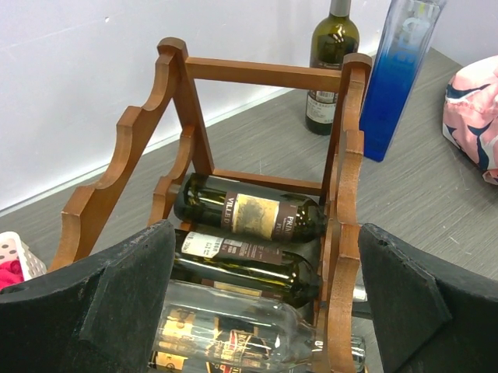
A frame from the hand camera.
Input: If this photo were flipped top-to-bottom, would the blue bottle at (x=402, y=62) be to the right or left of the green wine bottle at (x=249, y=268)? Format: JSON
Output: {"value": "right"}
Input: If the image is read out row by row starting from the top, is the green wine bottle at (x=249, y=268) reached before the blue bottle at (x=402, y=62)? Format: JSON
Output: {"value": "no"}
Input: Spin the picture half a turn in its own plane. Which side of the green wine bottle at (x=249, y=268) is the blue bottle at (x=402, y=62) on then, left or right? Format: JSON
Output: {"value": "left"}
